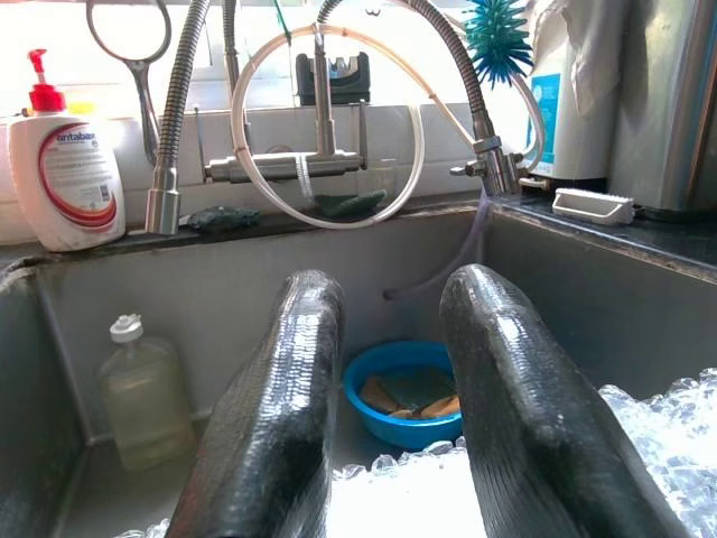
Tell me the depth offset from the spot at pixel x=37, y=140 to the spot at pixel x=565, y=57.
Estimated 7.2cm.
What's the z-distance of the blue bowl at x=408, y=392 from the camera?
Close to 54.0cm.
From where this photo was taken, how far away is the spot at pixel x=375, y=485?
Somewhere near 12.0cm.
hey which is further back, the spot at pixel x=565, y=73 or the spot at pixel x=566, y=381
The spot at pixel x=565, y=73 is deeper.
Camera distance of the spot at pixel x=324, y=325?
7.4cm, roughly.
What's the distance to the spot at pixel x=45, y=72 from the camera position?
It's roughly 43.8cm from the lens.
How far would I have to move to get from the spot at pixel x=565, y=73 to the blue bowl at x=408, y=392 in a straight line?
About 40.9cm apart.
